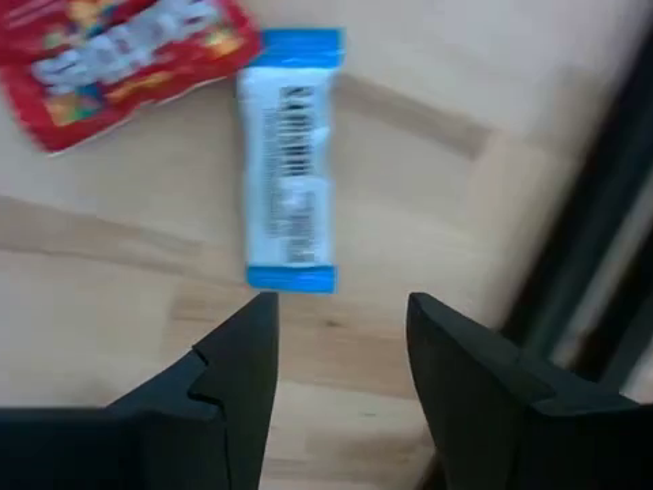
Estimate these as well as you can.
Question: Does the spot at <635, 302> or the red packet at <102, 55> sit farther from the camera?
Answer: The spot at <635, 302>

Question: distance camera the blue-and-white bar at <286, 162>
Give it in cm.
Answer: Approx. 15.5 cm

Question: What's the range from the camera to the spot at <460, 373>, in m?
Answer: Approx. 0.077 m

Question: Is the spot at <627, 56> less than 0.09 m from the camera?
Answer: No

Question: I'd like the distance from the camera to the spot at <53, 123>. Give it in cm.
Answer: Approx. 13.9 cm

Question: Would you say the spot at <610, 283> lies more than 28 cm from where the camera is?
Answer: No

